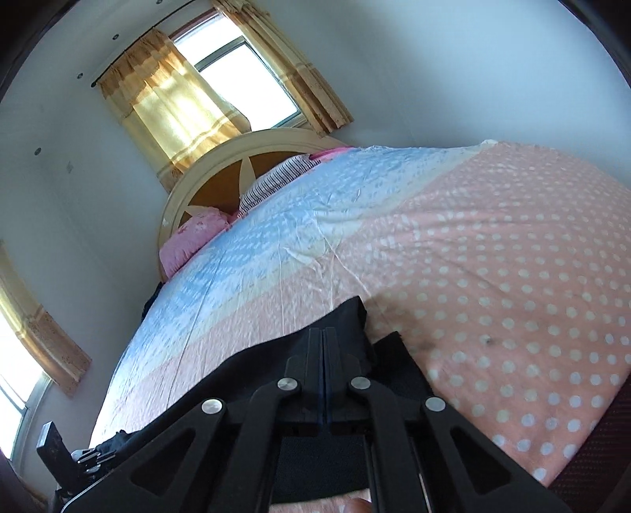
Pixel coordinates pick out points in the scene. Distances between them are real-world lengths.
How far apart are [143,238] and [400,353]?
7.656ft

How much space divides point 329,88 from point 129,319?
2665 mm

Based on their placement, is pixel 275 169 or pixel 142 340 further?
pixel 275 169

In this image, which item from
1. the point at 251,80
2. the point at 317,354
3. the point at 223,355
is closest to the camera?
the point at 317,354

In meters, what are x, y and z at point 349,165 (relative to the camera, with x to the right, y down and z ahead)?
(0.124, -0.424, 0.908)

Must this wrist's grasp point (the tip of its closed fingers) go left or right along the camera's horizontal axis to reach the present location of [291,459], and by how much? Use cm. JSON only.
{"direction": "left", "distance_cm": 2.4}

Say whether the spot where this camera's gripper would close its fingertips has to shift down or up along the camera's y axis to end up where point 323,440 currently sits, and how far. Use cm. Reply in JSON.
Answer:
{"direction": "down", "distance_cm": 10.0}

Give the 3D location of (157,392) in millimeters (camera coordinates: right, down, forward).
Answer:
(-374, 283, 418)

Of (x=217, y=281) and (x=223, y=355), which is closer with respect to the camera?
(x=223, y=355)

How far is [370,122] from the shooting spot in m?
1.693

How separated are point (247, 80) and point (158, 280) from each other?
1.974 metres

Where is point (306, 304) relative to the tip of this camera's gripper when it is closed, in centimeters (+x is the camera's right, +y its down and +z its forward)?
(-1.9, 1.1, 21.3)

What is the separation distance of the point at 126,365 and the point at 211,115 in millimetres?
1791

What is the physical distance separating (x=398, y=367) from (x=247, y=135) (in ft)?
6.151

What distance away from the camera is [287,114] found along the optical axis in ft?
5.547

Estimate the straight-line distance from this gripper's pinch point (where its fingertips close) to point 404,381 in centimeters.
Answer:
8.7

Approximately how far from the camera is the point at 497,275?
0.178 m

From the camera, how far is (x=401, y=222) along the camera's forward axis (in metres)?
0.353

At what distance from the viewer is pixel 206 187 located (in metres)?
1.683

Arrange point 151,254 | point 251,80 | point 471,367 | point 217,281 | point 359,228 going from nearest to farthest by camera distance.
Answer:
1. point 471,367
2. point 359,228
3. point 217,281
4. point 251,80
5. point 151,254

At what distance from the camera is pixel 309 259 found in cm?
46.2

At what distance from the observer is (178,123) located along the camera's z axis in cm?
143.2

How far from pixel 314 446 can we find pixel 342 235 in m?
0.368

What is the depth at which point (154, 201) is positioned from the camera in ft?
5.498

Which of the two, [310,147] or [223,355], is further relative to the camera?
[310,147]

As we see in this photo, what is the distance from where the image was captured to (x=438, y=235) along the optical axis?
0.897 ft

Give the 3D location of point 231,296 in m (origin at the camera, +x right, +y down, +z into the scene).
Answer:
(-0.209, 0.061, 0.556)
